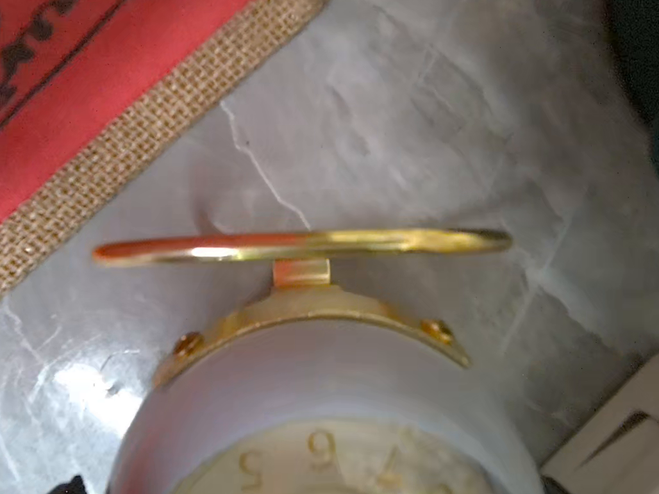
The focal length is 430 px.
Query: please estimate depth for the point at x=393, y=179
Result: Approx. 11.9 cm.
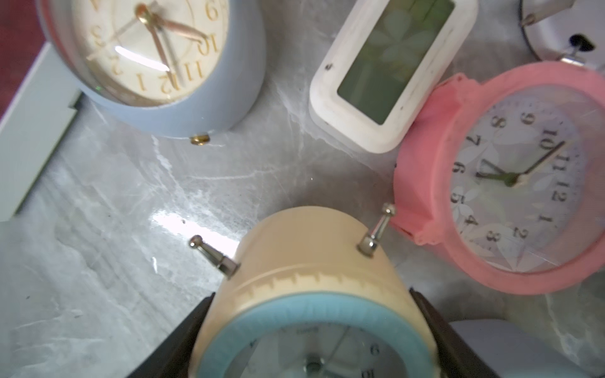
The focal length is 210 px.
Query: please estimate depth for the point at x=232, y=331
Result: Approx. 5.9 cm.
